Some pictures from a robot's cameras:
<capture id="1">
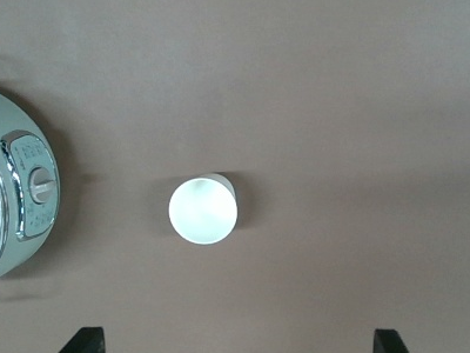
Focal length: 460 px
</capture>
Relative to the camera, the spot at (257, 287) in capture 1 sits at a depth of 61.9 cm.
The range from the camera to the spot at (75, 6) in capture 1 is 56.8 cm.
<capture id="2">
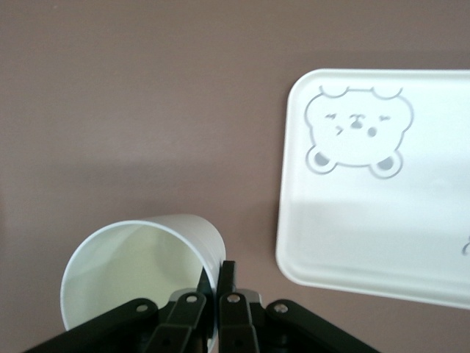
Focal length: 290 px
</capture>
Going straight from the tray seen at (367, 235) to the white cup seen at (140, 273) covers 22.4 cm.
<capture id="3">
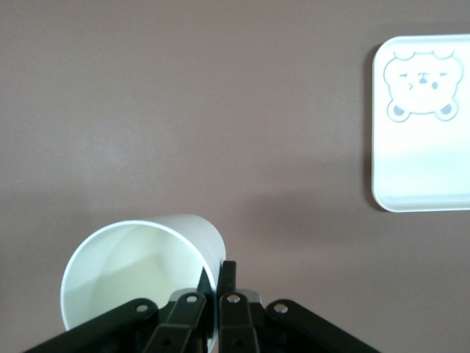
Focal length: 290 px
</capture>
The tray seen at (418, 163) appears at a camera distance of 37.3 cm.
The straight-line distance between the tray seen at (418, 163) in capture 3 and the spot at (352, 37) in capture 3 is 18.4 cm.
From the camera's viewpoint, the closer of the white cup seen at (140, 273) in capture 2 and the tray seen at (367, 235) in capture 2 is the white cup.
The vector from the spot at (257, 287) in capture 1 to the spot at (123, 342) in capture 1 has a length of 21.0 cm.
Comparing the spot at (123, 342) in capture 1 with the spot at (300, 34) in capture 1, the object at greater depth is the spot at (123, 342) in capture 1.
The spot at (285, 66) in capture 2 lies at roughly 29.9 cm from the camera.
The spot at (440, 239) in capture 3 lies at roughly 38.3 cm from the camera.
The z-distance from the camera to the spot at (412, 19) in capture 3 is 36.1 cm.
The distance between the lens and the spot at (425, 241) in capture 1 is 58.6 cm.
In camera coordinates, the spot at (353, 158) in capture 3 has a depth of 37.5 cm.
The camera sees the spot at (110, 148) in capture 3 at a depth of 37.5 cm.
